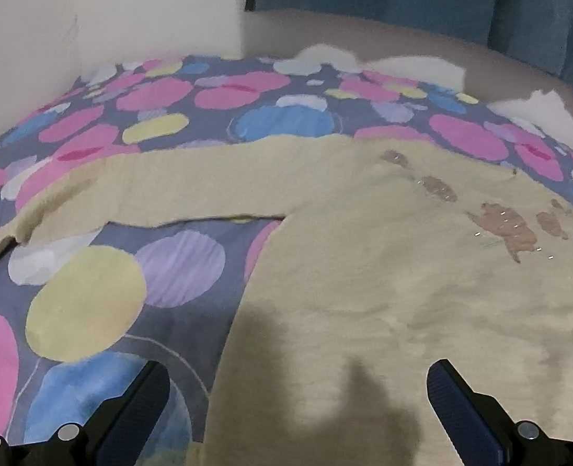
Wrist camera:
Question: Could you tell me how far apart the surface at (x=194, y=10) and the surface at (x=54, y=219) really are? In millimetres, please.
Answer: Estimated: 771mm.

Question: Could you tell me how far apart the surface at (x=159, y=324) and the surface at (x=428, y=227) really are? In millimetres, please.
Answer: Estimated: 231mm.

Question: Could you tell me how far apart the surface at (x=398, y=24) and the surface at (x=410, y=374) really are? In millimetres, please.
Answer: Estimated: 670mm.

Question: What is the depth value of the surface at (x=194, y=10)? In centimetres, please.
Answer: That's 72.6cm.

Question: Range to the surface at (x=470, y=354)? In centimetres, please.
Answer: Roughly 16.7cm from the viewpoint.

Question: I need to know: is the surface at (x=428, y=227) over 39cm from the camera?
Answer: no

